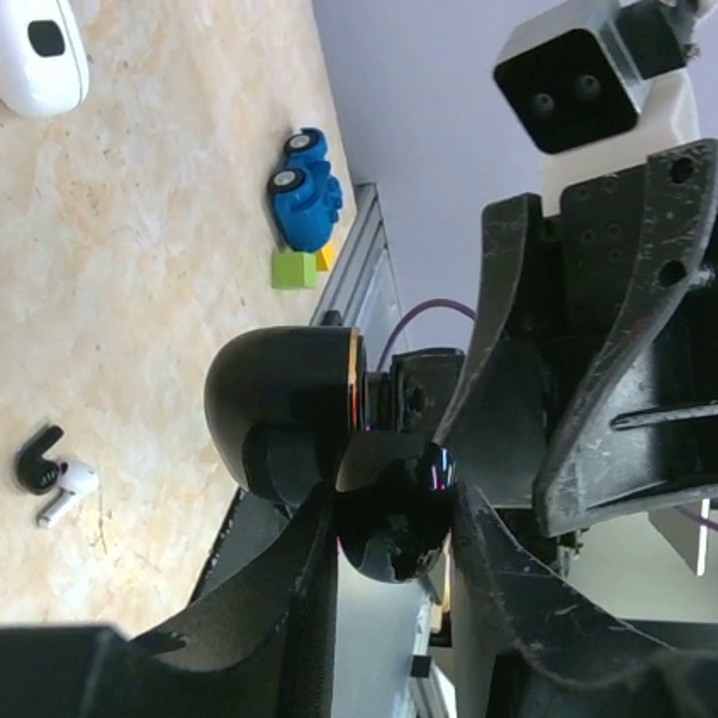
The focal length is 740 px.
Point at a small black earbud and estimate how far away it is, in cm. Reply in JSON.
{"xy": [38, 471], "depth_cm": 29.0}
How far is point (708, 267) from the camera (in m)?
0.214
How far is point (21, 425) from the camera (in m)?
0.291
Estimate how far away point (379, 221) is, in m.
0.817
